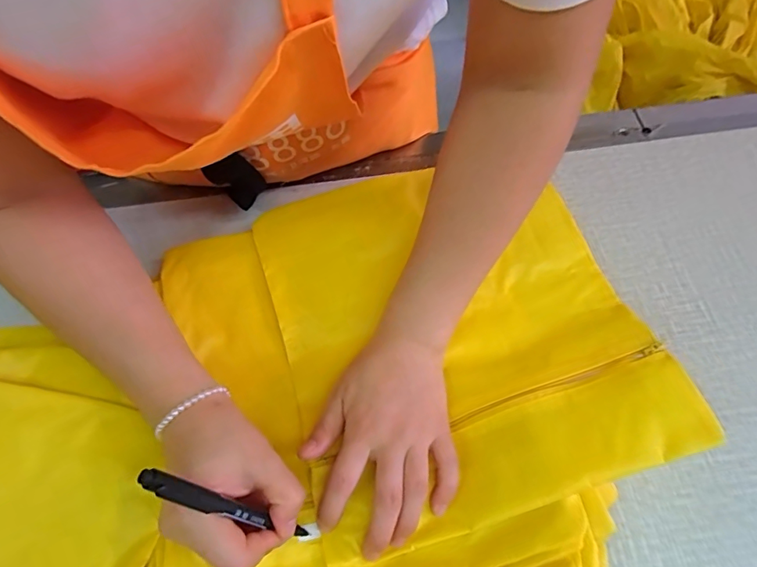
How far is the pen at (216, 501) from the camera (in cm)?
25.4
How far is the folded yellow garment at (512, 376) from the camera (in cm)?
34.1
